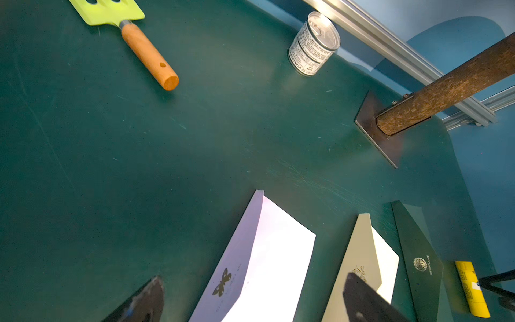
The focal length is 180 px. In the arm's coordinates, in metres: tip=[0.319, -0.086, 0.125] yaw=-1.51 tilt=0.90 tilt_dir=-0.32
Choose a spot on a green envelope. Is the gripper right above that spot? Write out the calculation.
Green envelope: pixel (424, 266)
Spot straight below the gripper: (209, 257)
Offset right in the picture ≈ 0.352 m
Offset up in the picture ≈ -0.023 m
Picture right, in the arm's axes = (cos(yaw), sin(yaw)) = (cos(-1.51), sin(-1.51)) = (0.061, -0.998)
Picture up, in the arm's axes = (-sin(yaw), cos(yaw)) = (0.998, 0.061)
Move = offset right * picture right + offset up * picture up = 0.352 * (0.061, -0.998) + (-0.023) * (0.998, 0.061) = (-0.001, -0.353) m
Target = tip + move = (0.319, -0.086) + (-0.001, -0.353) = (0.318, -0.439) m
Distance to move = sqrt((-0.001)^2 + (-0.353)^2) = 0.353 m
Lined up (within 0.02 m)? 0.353 >= 0.02, so no
